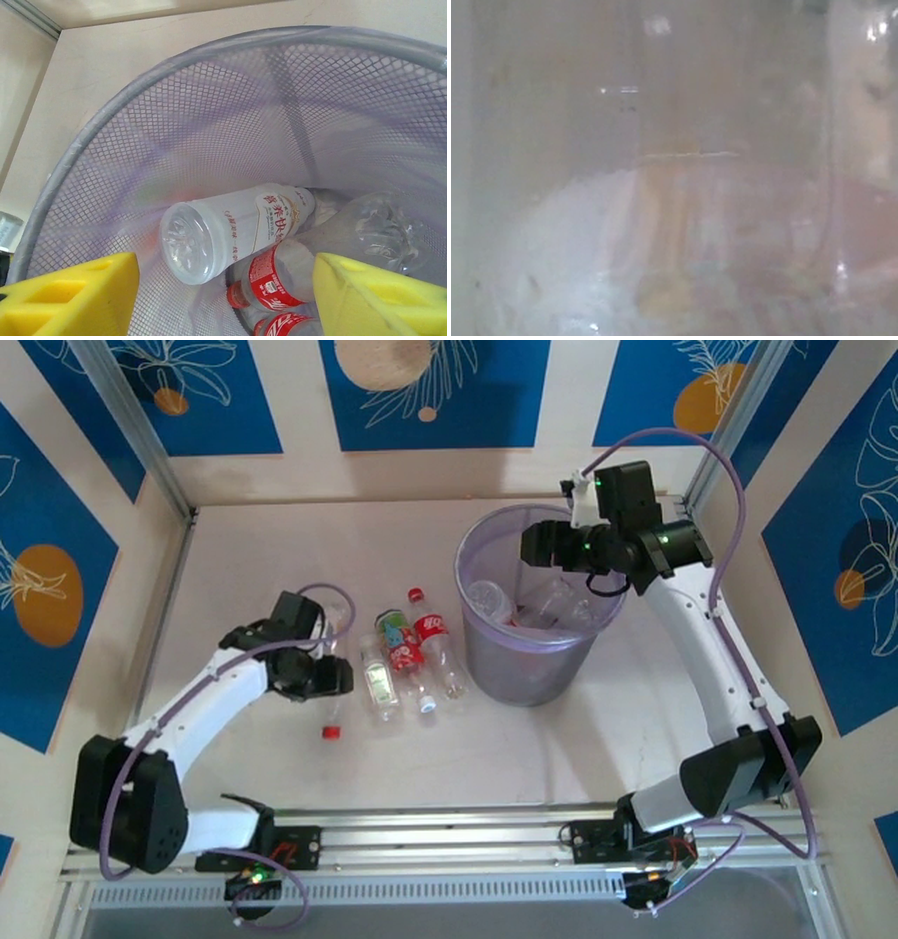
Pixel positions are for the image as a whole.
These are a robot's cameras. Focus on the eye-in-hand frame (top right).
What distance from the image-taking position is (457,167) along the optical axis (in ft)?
0.496

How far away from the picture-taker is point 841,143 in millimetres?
158

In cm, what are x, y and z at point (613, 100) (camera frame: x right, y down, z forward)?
(-1.6, -1.7, 15.4)

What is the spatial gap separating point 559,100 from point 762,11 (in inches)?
2.28

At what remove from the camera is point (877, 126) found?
6.37 inches

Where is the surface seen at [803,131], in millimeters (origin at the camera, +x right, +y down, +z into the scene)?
(35, -10, 157)

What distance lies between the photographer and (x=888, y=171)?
0.528 feet

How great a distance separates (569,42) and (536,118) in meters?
0.021

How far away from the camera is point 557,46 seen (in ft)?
0.497

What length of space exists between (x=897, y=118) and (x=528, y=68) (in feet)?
0.332

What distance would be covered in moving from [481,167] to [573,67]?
0.034 m

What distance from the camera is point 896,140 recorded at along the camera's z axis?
0.163m

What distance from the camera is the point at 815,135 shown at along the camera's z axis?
0.157m

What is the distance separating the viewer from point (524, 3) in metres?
0.149

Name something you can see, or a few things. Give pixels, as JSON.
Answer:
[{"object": "red-label bottle", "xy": [726, 229]}]
